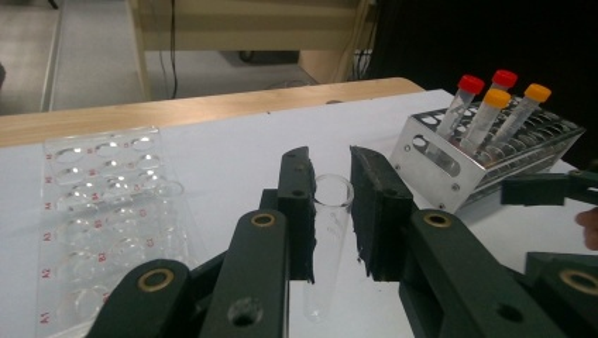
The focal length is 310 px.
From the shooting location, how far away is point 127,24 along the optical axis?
98.03 inches

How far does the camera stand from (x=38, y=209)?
0.258m

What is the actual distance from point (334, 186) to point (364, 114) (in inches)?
15.59

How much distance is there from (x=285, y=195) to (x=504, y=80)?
1.126 feet

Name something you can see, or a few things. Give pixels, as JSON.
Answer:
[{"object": "clear glass test tube", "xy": [327, 244]}]

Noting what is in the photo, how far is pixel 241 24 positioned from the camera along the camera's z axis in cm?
147.0

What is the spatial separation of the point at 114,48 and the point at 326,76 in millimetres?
1482

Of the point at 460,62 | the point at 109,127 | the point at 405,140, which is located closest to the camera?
the point at 405,140

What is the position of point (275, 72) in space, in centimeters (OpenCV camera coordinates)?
(-15.3, -68.4, 218.1)

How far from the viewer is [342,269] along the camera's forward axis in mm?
262

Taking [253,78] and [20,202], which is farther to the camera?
[253,78]

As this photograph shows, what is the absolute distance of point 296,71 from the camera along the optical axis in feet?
7.462

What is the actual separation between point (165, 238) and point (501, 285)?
17.0 centimetres

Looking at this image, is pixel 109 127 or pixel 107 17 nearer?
pixel 109 127

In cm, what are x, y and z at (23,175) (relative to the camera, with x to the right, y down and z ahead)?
(-25.6, 0.7, 28.3)

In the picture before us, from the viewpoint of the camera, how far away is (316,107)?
0.479 metres

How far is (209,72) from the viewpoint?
201.4cm

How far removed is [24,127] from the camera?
36.4 centimetres
